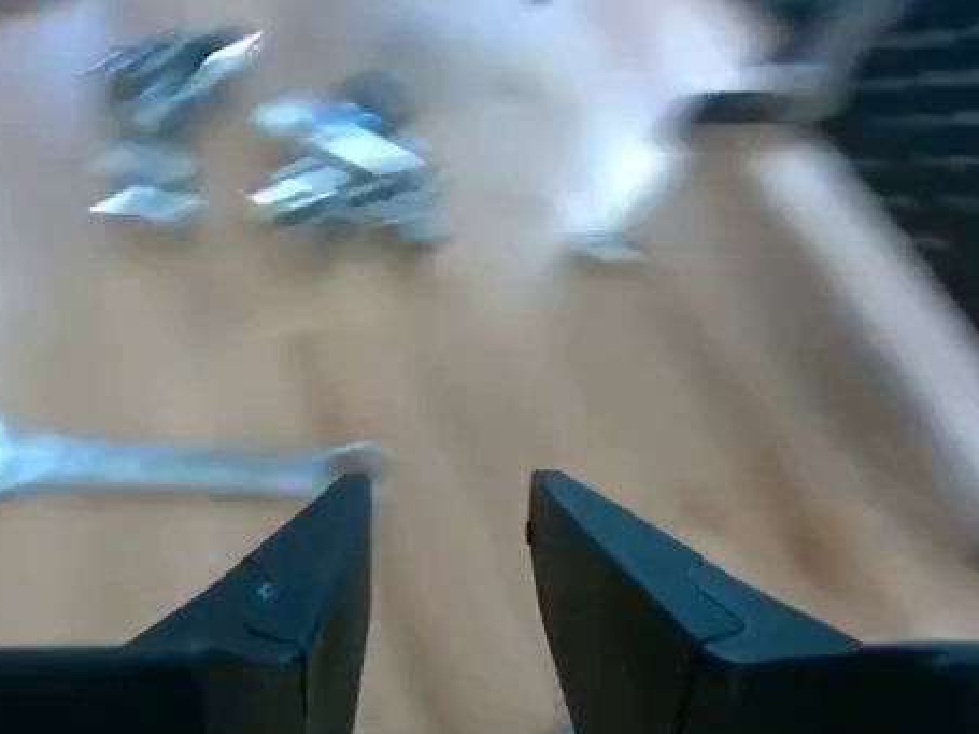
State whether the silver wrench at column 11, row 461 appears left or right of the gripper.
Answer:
Left, no doubt.
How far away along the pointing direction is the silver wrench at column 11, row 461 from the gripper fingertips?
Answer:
About 74 millimeters along the axis.
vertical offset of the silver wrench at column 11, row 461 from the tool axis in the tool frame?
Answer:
It's 31 millimeters down in the gripper's frame.
